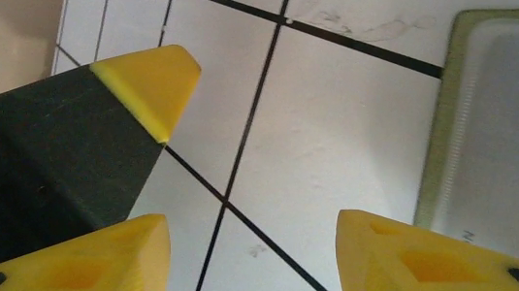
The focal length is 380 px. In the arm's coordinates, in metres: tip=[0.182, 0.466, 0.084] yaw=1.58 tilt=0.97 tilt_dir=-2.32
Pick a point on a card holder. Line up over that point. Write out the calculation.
Card holder: at (475, 136)
Going straight down, the gripper lands at: (390, 200)
Error right in the picture ≈ 0.033 m
Error up in the picture ≈ 0.022 m
Picture right, in the arm's axes = (cos(yaw), sin(yaw)) = (cos(1.58), sin(1.58)) = (-0.009, 1.000)
Picture up, in the arm's axes = (-sin(yaw), cos(yaw)) = (-1.000, -0.009)
Move = error right × picture right + error up × picture up = 0.033 × (-0.009, 1.000) + 0.022 × (-1.000, -0.009) = (-0.022, 0.033) m
Target = tip + move = (0.182, 0.466) + (-0.022, 0.033) = (0.160, 0.499) m
Length of the move = √((-0.022)² + 0.033²) = 0.040 m
Lined up to begin with (within 0.02 m)? 0.040 ≥ 0.02, so no
